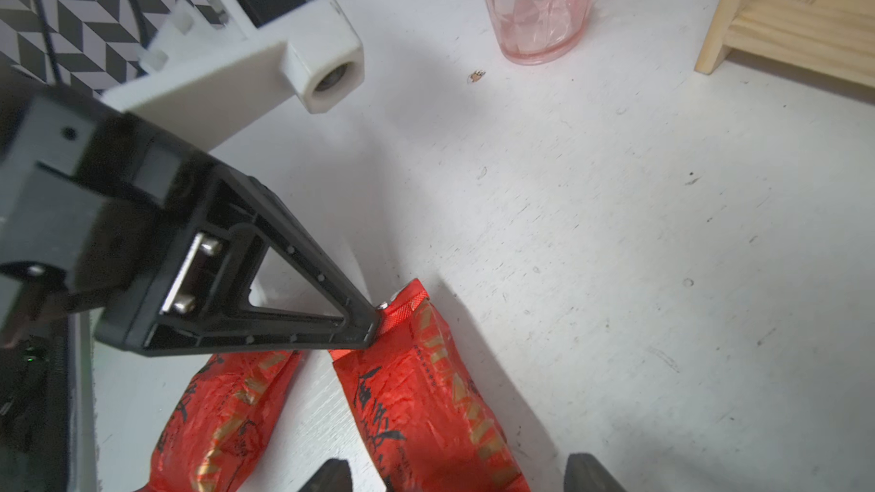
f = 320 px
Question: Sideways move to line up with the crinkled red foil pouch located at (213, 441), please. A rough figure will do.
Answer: 98 mm to the left

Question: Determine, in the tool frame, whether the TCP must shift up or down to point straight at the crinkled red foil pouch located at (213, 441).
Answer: down

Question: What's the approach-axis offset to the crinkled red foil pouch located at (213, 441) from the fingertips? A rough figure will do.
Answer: 34 mm

